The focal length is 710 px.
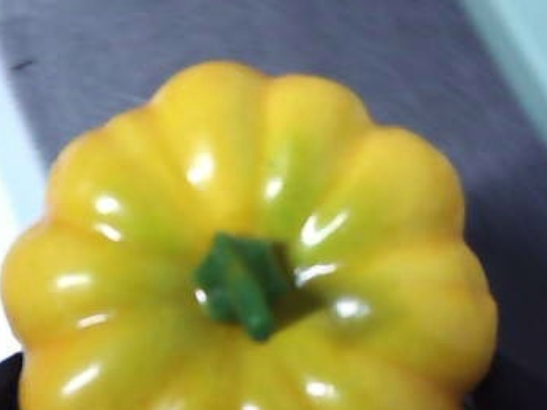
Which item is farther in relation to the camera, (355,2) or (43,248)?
(355,2)

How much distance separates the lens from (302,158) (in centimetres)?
10.1

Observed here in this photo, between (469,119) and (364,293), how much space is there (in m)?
0.152

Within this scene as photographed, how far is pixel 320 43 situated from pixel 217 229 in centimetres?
16.3

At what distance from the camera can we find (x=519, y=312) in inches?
8.66

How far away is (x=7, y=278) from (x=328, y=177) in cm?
4.7

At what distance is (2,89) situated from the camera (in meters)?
0.267

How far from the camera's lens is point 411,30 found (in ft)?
0.798

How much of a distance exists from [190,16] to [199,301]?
18.3 cm

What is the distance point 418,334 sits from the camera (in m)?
0.095

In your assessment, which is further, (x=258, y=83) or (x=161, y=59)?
(x=161, y=59)

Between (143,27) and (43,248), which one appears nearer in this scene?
(43,248)

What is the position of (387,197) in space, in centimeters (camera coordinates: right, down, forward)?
(1.6, -0.1, 10.0)

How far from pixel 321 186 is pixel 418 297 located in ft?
0.066

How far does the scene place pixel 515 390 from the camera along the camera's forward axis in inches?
4.13

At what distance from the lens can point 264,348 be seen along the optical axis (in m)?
0.094

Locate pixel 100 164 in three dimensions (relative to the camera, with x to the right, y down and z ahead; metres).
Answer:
(-0.024, -0.006, 0.101)

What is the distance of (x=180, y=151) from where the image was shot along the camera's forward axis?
10.2 centimetres

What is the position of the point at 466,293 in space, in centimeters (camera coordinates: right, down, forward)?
(2.6, 1.2, 9.8)

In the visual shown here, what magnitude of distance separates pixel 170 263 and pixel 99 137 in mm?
23

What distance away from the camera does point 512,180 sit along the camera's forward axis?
8.99 inches
